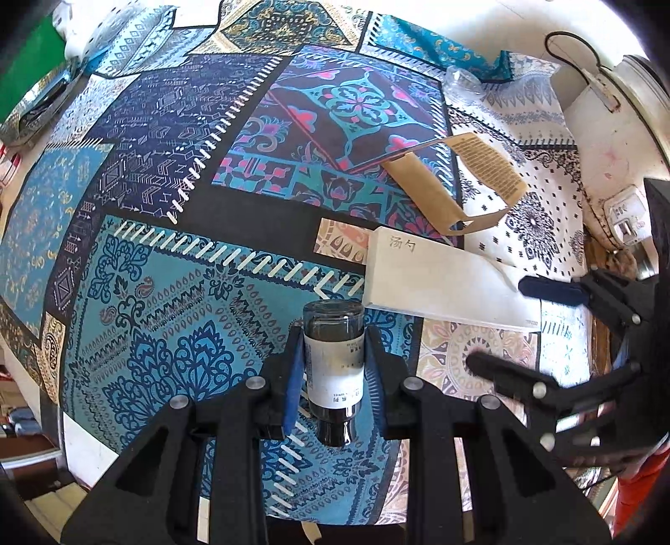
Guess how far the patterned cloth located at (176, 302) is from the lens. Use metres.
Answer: ~0.136 metres
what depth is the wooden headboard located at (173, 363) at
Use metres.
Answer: wooden headboard not visible
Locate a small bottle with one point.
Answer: (332, 369)
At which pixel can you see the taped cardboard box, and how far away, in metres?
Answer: not in the image
